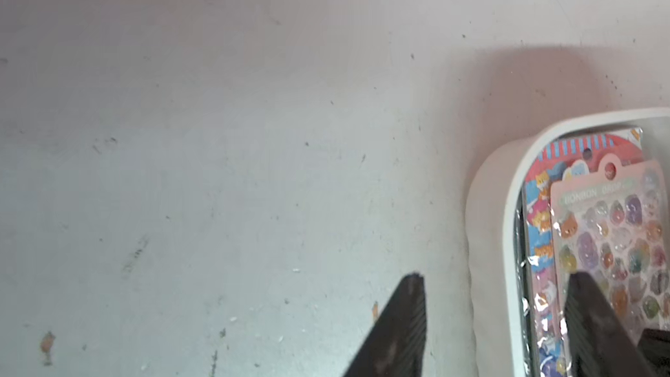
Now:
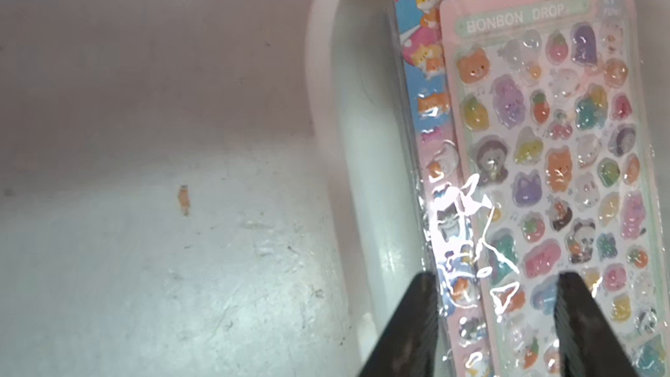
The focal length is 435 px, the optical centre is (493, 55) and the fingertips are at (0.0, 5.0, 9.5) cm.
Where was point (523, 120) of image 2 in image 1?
[596, 265]
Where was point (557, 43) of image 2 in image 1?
[617, 209]
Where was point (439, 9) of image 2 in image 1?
[549, 188]
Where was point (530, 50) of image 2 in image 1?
[601, 215]
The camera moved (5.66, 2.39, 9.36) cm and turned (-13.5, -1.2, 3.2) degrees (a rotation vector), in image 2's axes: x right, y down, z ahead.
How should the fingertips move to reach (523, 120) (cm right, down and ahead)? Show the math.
Match in image 1: (596, 265)
Lens distortion: small
Corrected for the turn = (596, 265) rotated by (13.5, 1.2, -3.2) degrees = (605, 145)
Disparity in x = 605 − 523 = 82 px
Pixels from centre = 605 − 493 = 112 px
Depth = (focal length × move right − pixels from centre × move ahead) ÷ disparity = (435 × 5.66 − 112 × 9.36) ÷ 82 = (2462.1 − 1048.32) ÷ 82 = 1413.78 ÷ 82 = 17.2 cm
Right of the camera ≈ 1.2 cm
Down from the camera ≈ 2.4 cm
From the fingertips = (right, down, depth) − fingertips = (1.2, 2.4, 17.2) − (0.0, 5.0, 9.5) = (1.2, -2.6, 7.7) cm
Between the fingers? no
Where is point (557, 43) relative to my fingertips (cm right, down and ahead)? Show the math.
Match in image 1: (617, 209)
Lens distortion: small
Corrected for the turn = (617, 209) rotated by (13.5, 1.2, -3.2) degrees = (626, 94)
Disparity in x = 626 − 557 = 69 px
Pixels from centre = 626 − 493 = 133 px
Depth = (focal length × move right − pixels from centre × move ahead) ÷ disparity = (435 × 5.66 − 133 × 9.36) ÷ 69 = (2462.1 − 1244.88) ÷ 69 = 1217.22 ÷ 69 = 17.6 cm
Right of the camera = (x − centre x) × depth ÷ focal length = (557 − 493) × 17.6 ÷ 435 = 2.6 cm
Down from the camera = (y − centre y) × depth ÷ focal length = (43 − 55) × 17.6 ÷ 435 = -0.5 cm
From the fingertips = (right, down, depth) − fingertips = (2.6, -0.5, 17.6) − (0.0, 5.0, 9.5) = (2.6, -5.5, 8.1) cm
Between the fingers? no
